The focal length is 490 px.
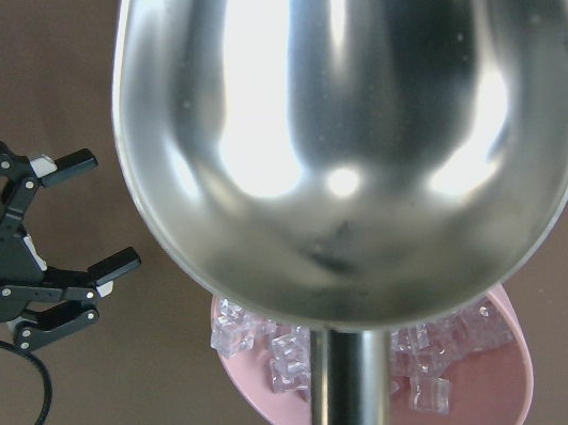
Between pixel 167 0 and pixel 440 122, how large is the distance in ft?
0.26

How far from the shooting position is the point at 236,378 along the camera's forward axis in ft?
1.16

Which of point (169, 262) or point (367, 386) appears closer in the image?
point (367, 386)

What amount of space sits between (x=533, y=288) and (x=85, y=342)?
0.48 metres

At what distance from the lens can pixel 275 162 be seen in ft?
0.44

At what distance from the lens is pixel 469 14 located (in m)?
0.13

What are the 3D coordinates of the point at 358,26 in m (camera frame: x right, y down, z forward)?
(0.020, -0.050, 0.132)

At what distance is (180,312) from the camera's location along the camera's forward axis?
0.49 m

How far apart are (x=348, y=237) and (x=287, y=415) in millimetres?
274

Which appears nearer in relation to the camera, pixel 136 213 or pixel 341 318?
pixel 341 318

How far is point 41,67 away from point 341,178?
362 mm

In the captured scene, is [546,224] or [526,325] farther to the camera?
[526,325]

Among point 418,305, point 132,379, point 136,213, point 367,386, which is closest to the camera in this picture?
point 367,386

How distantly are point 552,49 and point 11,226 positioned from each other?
310 mm

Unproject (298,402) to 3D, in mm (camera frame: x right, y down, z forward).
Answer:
(11, 142, 374)

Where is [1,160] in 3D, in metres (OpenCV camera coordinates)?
(-0.171, -0.032, 0.304)

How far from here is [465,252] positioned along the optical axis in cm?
13.1

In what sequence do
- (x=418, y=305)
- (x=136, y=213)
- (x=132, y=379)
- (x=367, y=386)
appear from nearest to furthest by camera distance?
1. (x=367, y=386)
2. (x=418, y=305)
3. (x=136, y=213)
4. (x=132, y=379)

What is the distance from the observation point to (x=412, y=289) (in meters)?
0.12

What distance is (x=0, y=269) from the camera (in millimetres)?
320

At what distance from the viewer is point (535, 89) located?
0.13 metres

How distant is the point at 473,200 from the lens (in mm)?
133

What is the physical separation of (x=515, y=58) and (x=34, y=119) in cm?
41.6
